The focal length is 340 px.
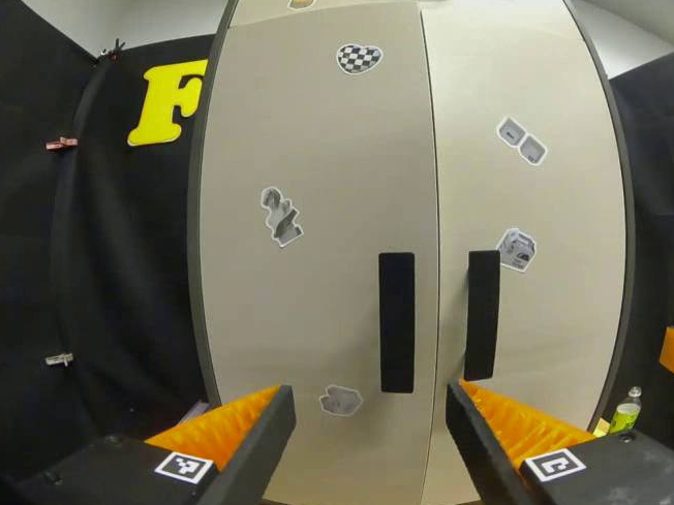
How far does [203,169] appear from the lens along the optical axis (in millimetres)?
341

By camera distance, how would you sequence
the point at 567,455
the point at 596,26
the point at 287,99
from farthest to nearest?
the point at 596,26 > the point at 287,99 > the point at 567,455

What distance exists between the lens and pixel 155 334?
33.46 inches

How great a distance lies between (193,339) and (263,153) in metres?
0.759

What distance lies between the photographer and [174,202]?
847mm

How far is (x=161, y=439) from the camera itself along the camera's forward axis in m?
0.085

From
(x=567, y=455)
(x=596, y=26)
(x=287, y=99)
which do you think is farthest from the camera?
(x=596, y=26)

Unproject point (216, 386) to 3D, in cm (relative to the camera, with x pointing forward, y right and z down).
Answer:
(35.3, -14.9, 18.5)

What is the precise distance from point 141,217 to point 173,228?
0.367 feet

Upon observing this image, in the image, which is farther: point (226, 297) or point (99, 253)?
point (99, 253)

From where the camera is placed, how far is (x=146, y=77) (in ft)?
2.608

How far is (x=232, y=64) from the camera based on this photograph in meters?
0.333

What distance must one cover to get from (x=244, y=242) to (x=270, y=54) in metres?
0.257

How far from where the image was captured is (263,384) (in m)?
0.344

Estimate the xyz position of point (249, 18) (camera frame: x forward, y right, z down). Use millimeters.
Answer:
(344, -136, -372)

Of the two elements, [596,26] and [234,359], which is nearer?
[234,359]

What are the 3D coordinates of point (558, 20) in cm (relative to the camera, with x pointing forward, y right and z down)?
(27.4, 30.9, -37.9)

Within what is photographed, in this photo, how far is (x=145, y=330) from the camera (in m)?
0.843

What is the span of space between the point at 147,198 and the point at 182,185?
0.119m

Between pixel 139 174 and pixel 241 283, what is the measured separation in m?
0.741

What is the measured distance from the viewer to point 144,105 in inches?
31.60

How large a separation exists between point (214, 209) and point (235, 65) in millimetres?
205

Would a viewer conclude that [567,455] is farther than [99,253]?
No
